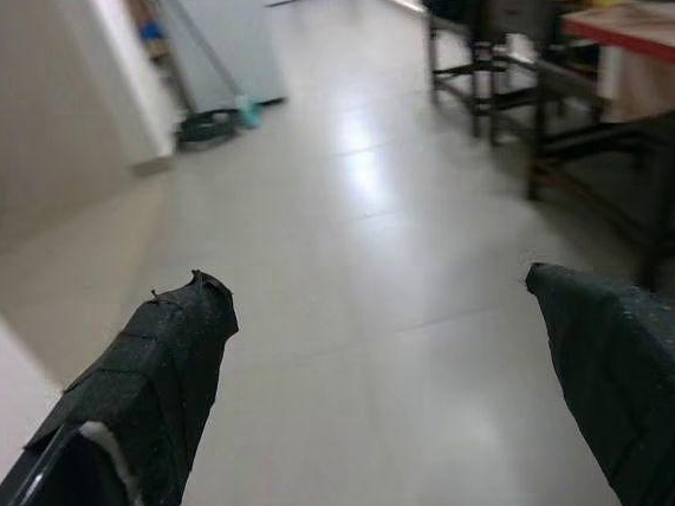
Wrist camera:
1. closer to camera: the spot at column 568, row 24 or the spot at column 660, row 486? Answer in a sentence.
Of the spot at column 568, row 24 and the spot at column 660, row 486, the camera is closer to the spot at column 660, row 486.
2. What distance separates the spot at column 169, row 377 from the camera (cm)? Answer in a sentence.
The distance between the lens and the spot at column 169, row 377 is 7.4 centimeters.
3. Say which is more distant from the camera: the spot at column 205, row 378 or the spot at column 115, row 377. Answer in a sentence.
Measured from the camera, the farther of the spot at column 205, row 378 and the spot at column 115, row 377 is the spot at column 205, row 378.
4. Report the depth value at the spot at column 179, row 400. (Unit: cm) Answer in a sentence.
The depth of the spot at column 179, row 400 is 7.7 centimeters.
